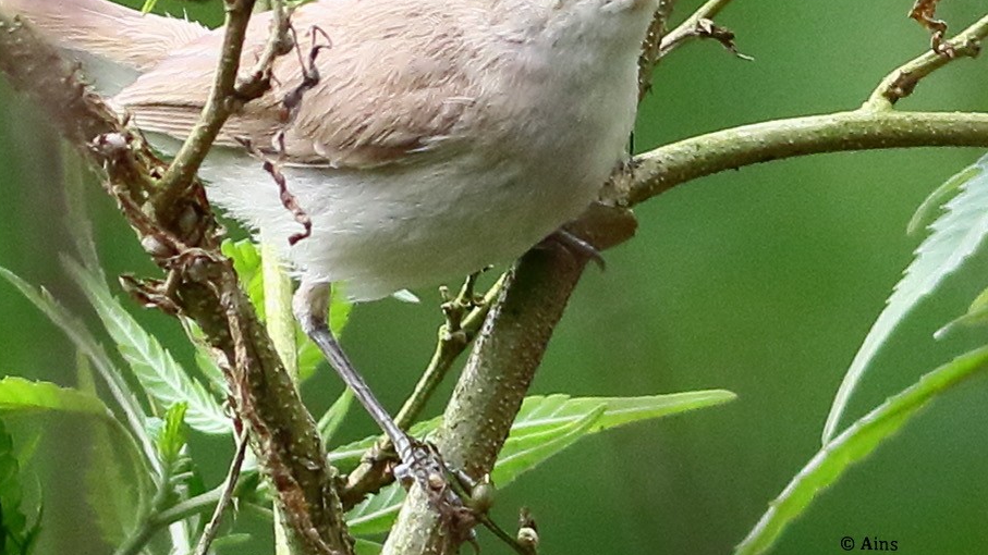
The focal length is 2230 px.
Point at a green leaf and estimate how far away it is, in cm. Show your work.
Pixel: (564, 415)
Edges: (330, 455), (730, 393)
Apparent size = √((730 − 330)² + (455 − 393)²) = 405 px
Real size ≈ 4.7 cm
Depth = focal length × real size / apparent size = 2230 × 4.7 / 405 = 25.9 cm
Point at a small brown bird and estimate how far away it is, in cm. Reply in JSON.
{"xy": [405, 101], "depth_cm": 30.8}
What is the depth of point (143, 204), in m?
0.215
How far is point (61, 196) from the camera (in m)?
0.230
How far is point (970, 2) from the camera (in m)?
0.431
